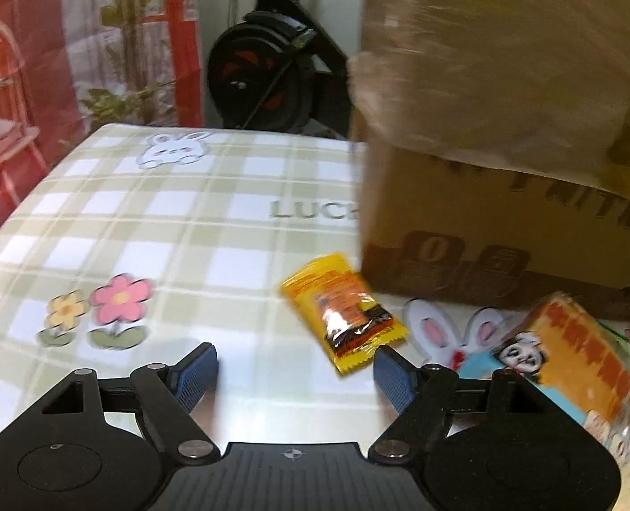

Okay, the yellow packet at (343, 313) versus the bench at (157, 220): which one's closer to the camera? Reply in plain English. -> Pretty sure it's the yellow packet.
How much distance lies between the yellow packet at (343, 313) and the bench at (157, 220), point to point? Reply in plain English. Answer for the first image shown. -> The distance is about 6.1 inches.
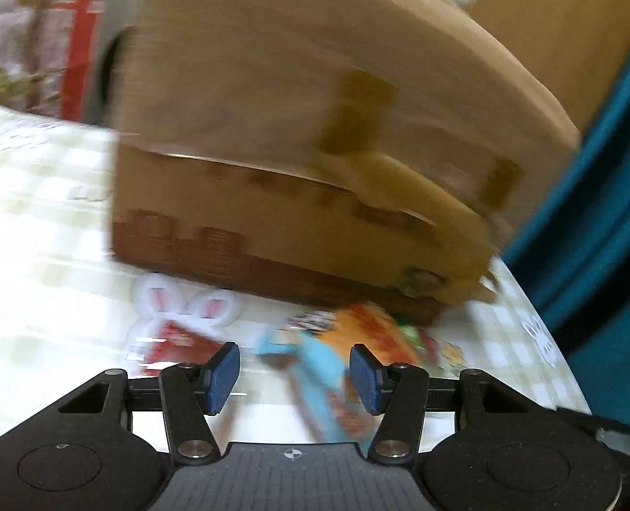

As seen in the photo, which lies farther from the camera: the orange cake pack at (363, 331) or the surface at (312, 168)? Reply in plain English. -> I'd go with the orange cake pack at (363, 331).
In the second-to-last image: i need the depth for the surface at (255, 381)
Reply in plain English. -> That's 6.1 inches.
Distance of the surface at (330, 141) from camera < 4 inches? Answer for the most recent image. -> No.
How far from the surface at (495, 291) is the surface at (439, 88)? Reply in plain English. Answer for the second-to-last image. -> Somewhere around 5.3 inches.
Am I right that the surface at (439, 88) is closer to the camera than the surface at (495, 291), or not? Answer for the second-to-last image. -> Yes.
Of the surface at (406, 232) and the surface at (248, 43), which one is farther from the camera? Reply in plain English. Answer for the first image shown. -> My answer is the surface at (248, 43).
